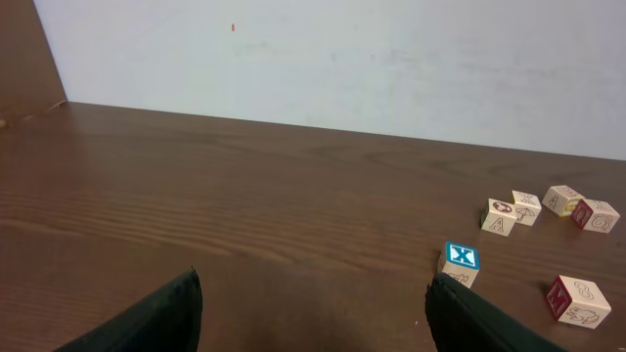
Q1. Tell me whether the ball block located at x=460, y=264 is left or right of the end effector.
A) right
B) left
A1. A

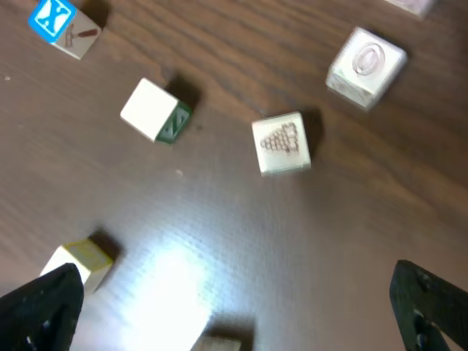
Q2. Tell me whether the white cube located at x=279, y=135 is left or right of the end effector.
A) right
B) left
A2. A

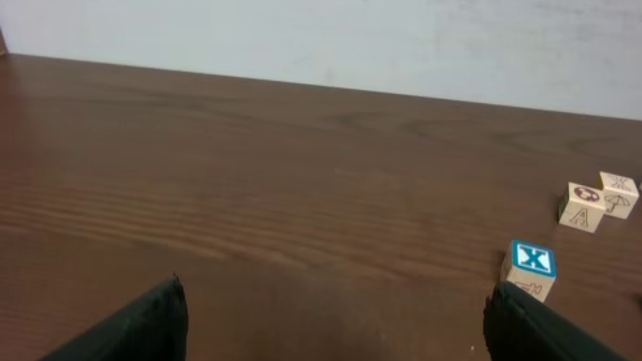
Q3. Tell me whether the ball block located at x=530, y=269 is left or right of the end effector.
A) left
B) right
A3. B

